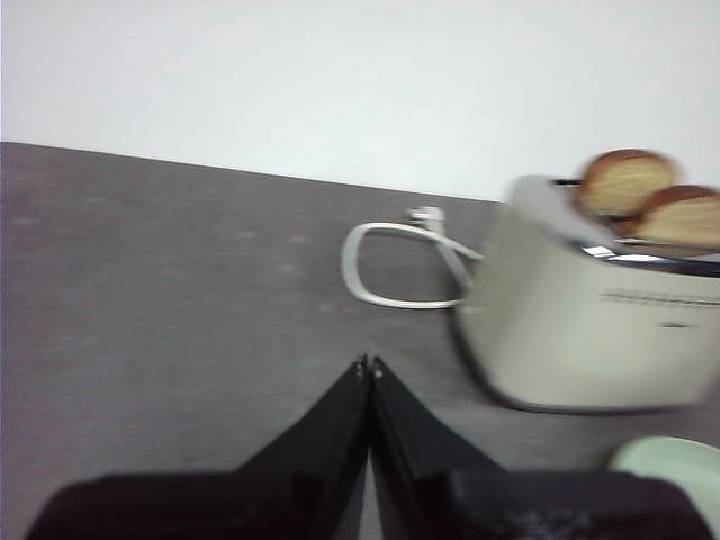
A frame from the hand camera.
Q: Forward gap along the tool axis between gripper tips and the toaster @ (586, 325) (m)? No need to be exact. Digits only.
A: 0.25
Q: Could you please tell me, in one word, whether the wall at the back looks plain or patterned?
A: Plain
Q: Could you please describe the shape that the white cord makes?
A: The cord curves around into a rounded loop.
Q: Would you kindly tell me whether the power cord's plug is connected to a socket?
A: No, the plug is unplugged and lying on the dark surface.
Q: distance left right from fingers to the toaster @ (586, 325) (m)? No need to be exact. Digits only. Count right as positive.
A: 0.17
